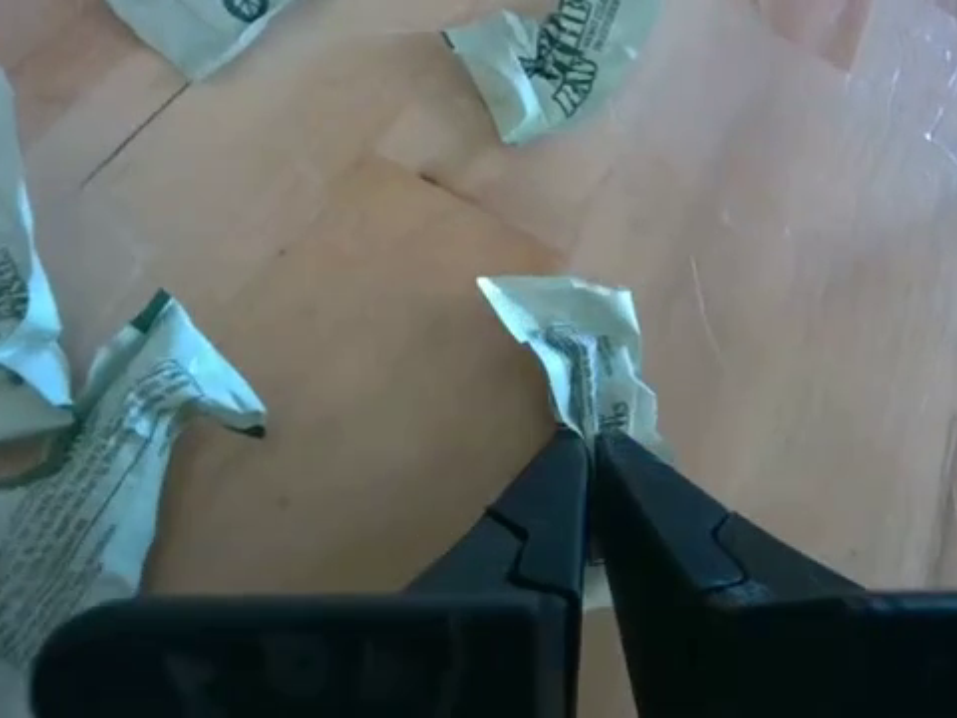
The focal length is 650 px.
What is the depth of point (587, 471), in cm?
9.3
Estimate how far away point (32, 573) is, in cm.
7.9
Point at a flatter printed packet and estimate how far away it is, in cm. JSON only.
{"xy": [30, 551], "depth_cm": 8.0}
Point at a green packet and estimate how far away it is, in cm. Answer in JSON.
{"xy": [549, 66], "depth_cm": 13.6}
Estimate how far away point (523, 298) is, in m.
0.11
